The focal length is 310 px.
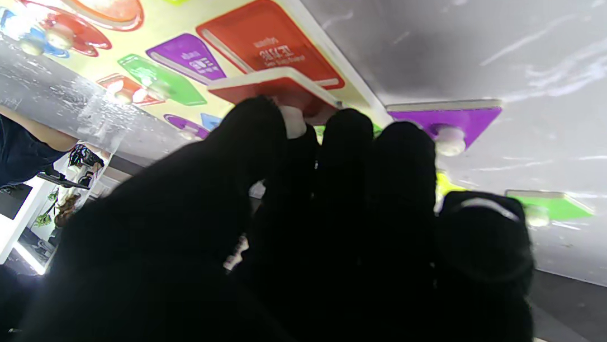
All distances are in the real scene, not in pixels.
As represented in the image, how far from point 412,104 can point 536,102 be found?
0.042 m

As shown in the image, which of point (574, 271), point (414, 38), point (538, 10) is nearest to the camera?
point (538, 10)

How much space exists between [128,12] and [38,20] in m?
0.079

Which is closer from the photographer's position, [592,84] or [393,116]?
[592,84]

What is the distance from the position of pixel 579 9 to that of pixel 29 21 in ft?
0.808

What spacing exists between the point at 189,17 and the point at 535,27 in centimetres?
11.5

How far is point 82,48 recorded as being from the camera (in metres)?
0.178

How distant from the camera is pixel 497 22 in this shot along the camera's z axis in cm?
8.2

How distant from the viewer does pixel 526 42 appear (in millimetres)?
85

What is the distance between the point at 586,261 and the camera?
0.271 metres

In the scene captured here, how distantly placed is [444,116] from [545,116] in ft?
0.110

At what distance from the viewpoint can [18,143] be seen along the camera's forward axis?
3.007 ft

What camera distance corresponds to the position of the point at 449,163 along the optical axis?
17.4 cm

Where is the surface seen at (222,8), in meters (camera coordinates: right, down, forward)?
(-0.029, -0.058, 0.106)

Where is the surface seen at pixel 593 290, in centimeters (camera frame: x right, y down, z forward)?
(32.8, 13.5, 35.7)

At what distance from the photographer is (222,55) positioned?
0.136m

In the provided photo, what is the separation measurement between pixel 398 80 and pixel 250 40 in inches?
2.37

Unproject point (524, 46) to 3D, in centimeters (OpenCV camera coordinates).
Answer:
(6.3, -3.5, 8.7)

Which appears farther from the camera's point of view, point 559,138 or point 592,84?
point 559,138

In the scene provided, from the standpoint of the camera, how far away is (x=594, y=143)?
0.384ft

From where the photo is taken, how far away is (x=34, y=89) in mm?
340

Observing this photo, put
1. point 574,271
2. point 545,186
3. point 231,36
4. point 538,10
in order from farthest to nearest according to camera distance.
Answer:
point 574,271 → point 545,186 → point 231,36 → point 538,10

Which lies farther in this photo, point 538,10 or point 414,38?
point 414,38
